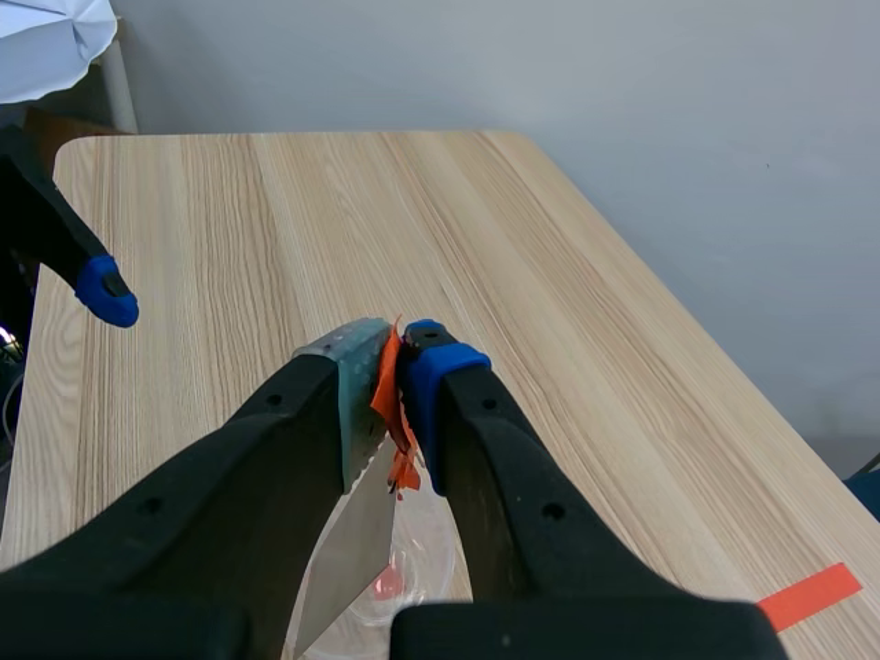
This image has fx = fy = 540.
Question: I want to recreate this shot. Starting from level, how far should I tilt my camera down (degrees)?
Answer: 45

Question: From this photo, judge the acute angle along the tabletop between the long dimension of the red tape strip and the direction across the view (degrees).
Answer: 21

